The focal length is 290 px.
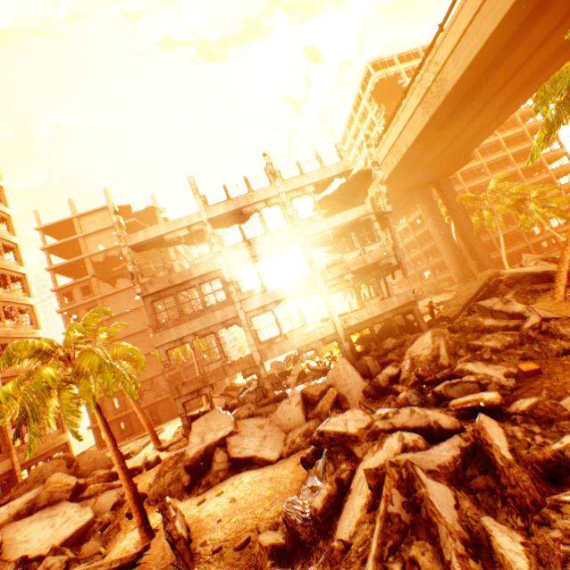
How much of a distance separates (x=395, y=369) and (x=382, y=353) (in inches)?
135

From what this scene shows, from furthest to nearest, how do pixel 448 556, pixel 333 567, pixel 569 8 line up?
pixel 569 8, pixel 333 567, pixel 448 556

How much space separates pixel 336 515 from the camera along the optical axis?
625 cm

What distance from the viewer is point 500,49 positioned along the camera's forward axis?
17928 mm

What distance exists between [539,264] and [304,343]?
57.5 ft

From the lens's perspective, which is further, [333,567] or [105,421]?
[105,421]

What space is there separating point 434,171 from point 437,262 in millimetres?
22596

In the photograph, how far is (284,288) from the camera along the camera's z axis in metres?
17.0

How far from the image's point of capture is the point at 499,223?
32517 millimetres

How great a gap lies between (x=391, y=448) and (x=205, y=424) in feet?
35.2

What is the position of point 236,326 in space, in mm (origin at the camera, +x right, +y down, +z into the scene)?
(-11334, 9687, 66758)

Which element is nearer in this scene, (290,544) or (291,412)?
(290,544)

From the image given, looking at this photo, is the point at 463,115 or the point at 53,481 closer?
the point at 53,481

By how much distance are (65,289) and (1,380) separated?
22.5 metres

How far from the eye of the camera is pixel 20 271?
82.6 ft

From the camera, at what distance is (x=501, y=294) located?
18.1 m

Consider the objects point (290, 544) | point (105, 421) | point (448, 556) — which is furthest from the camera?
point (105, 421)

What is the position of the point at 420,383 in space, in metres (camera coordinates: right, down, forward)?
(4.91, 3.57, 10.35)

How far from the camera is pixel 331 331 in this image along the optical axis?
16624 mm

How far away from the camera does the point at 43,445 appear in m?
21.1

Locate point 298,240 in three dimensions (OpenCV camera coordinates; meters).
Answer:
(0.86, -2.72, 17.53)

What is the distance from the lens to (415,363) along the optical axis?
487 inches

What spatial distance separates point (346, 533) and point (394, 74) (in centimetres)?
6325
